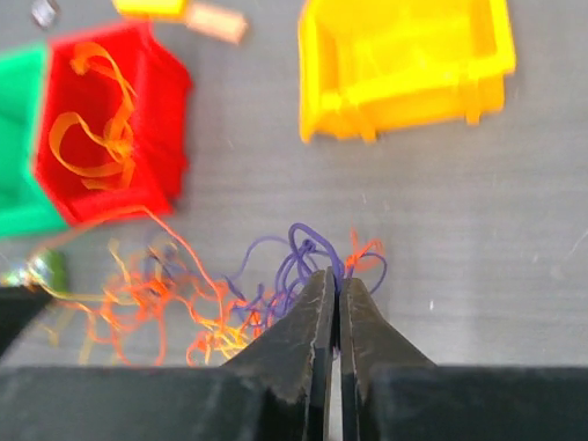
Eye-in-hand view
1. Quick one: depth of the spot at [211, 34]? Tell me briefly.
About 0.553 m.
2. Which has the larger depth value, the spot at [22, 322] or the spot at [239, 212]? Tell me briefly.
The spot at [239, 212] is more distant.
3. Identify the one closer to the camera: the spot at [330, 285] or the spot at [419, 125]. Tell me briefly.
Going with the spot at [330, 285].
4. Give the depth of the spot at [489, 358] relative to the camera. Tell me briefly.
Somewhere near 0.357 m.
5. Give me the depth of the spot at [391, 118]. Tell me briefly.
Close to 0.410 m.
